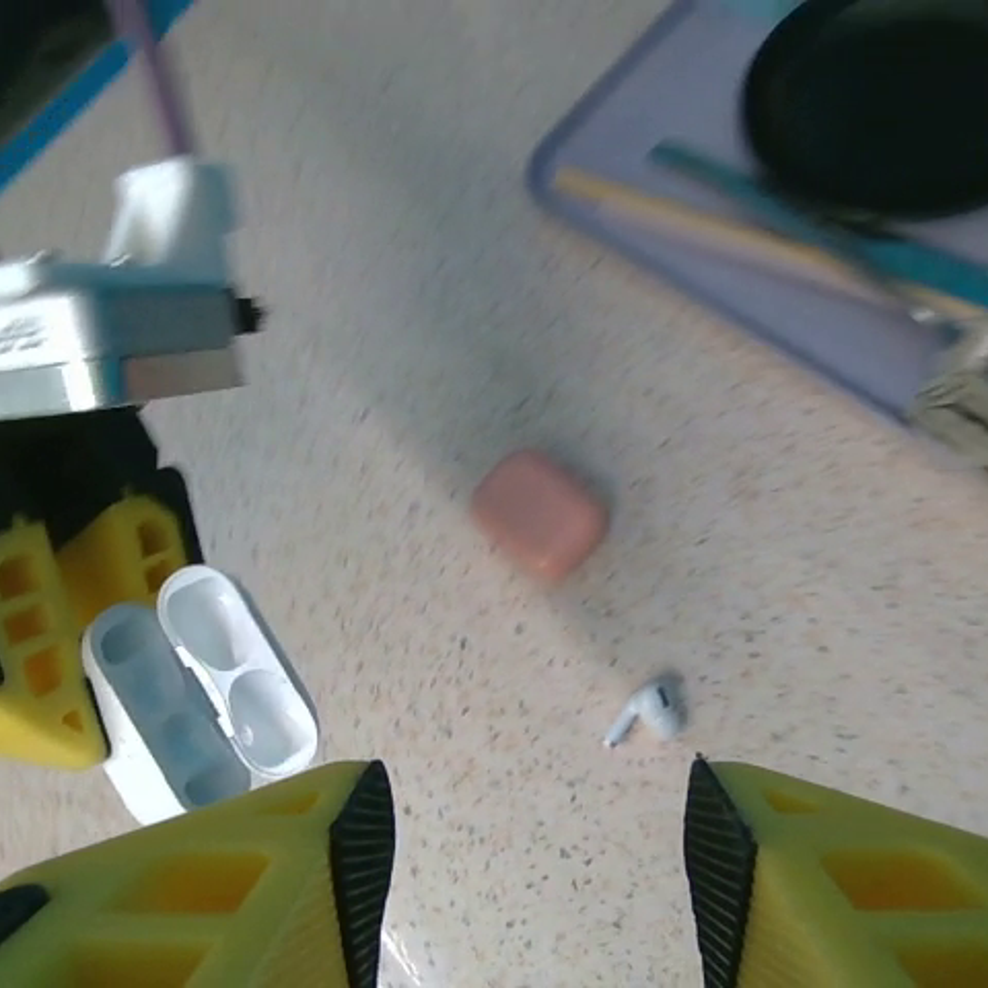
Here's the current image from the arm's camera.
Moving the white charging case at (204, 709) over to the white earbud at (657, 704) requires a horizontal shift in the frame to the right.
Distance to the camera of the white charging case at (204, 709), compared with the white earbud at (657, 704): closer.
